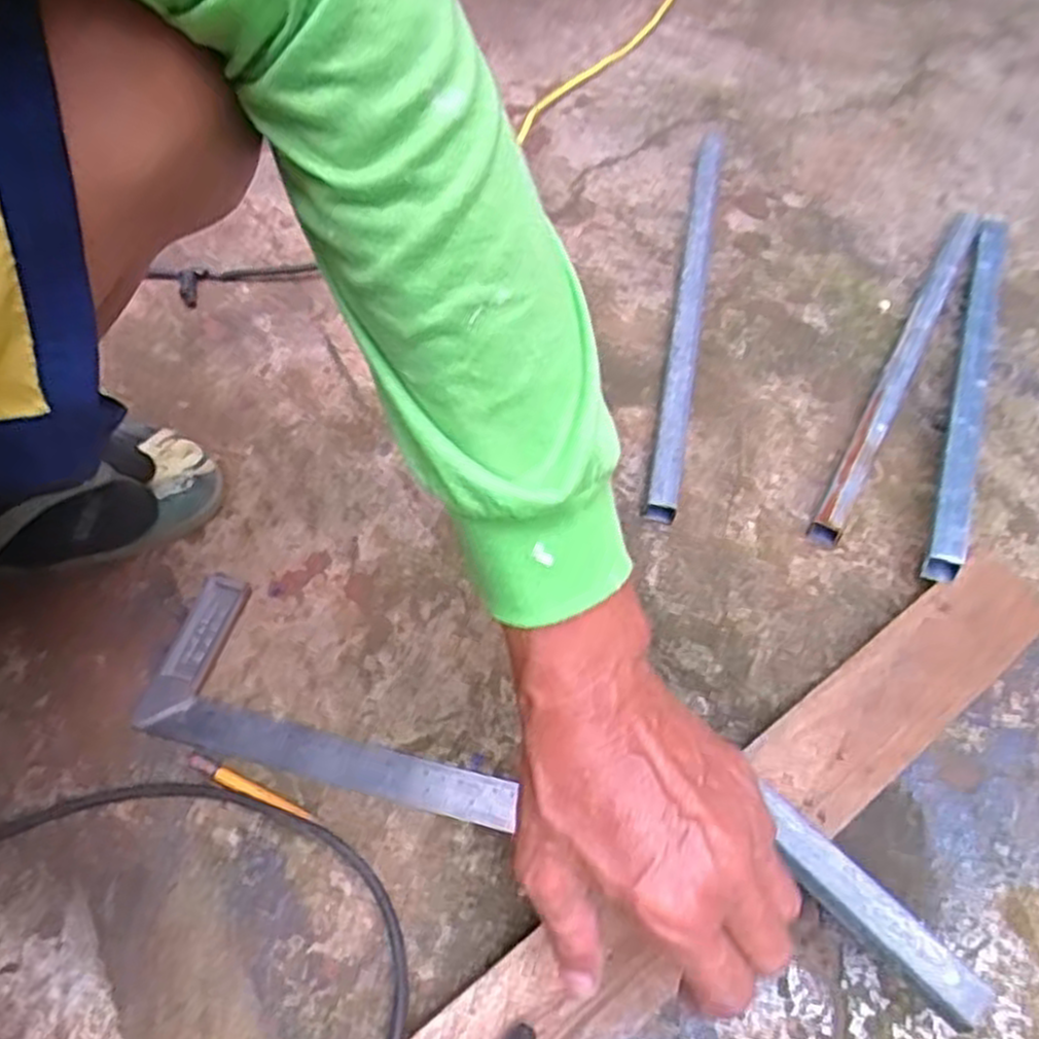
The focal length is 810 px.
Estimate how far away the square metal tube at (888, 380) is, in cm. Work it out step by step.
Edges: (971, 213), (819, 541)
Physical size parallel to the image plane ~ 27.8 cm
Apparent size = sqrt((971 - 819)**2 + (541 - 213)**2) = 362 px
Depth = focal length * physical size / apparent size = 810 * 27.8 / 362 = 62.2 cm
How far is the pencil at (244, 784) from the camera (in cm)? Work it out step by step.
Edges: (189, 761), (314, 817)
Physical size parallel to the image plane ~ 7.6 cm
Apparent size = sqrt((314 - 189)**2 + (817 - 761)**2) = 137 px
Depth = focal length * physical size / apparent size = 810 * 7.6 / 137 = 44.9 cm
